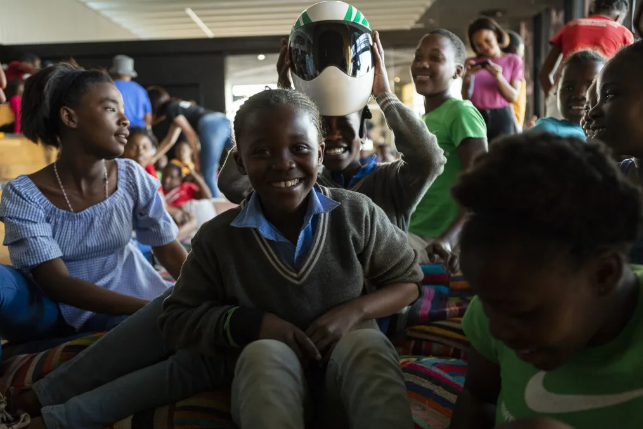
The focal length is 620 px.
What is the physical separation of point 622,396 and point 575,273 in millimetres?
148

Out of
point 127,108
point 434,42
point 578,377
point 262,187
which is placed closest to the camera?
point 578,377

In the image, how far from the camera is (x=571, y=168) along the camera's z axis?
2.14 ft

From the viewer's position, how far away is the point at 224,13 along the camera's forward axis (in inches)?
305

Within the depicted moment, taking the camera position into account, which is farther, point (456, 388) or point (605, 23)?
point (605, 23)

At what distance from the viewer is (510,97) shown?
3023mm

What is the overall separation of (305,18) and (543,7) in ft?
16.0

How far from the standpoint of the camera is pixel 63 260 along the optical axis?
1629 millimetres

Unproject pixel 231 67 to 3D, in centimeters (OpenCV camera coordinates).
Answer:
(-96, -157, 663)

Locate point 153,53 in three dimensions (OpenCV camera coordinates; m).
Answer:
(-1.72, -1.64, 6.36)

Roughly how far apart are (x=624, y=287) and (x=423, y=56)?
4.94 feet

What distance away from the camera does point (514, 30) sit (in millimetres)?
6109

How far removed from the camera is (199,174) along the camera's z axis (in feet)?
15.2

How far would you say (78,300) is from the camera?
1520 millimetres

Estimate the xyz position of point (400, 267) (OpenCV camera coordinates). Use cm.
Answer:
(15, 10, 119)

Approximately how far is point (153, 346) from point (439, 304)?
72 cm

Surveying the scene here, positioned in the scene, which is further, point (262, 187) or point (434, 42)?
point (434, 42)

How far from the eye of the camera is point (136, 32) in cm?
899

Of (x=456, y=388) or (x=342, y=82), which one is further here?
(x=342, y=82)

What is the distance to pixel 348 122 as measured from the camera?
1507mm

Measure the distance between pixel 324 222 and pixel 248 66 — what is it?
577cm

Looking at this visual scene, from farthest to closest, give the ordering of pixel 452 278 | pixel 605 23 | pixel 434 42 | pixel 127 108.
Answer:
pixel 127 108
pixel 605 23
pixel 434 42
pixel 452 278

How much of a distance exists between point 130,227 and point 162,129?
4.33 m
